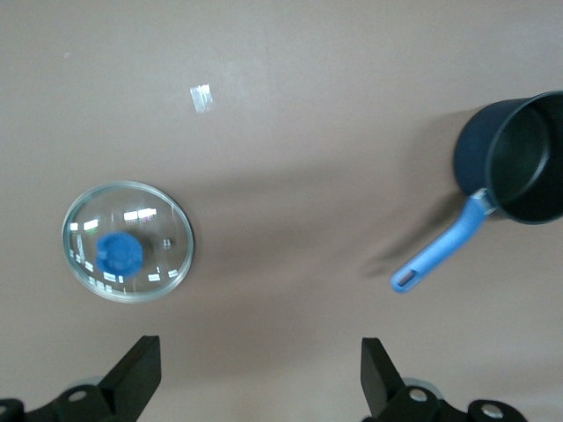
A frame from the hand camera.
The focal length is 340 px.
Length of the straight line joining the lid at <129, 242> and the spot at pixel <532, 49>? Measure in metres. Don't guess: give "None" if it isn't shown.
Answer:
0.599
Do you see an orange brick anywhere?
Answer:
nope
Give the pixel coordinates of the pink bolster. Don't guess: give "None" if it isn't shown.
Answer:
None
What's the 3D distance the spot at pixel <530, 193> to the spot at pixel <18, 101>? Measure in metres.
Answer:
0.707
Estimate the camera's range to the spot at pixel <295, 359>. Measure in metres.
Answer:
0.549
